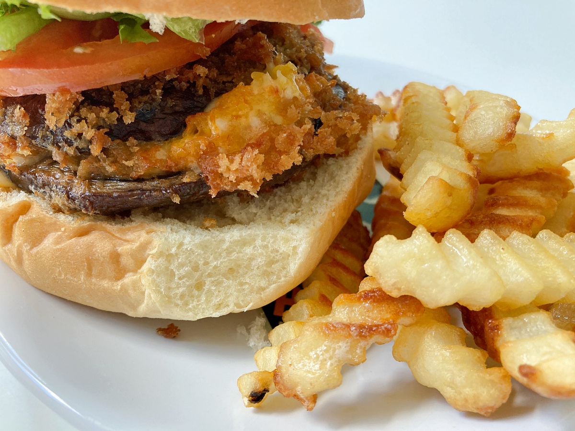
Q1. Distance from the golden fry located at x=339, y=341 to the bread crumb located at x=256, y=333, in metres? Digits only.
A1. 0.045

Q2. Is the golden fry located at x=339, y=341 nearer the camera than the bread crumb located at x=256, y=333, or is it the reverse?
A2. golden fry

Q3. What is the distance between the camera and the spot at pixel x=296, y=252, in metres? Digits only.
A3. 0.189

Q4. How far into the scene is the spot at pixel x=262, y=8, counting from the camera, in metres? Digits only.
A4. 0.164

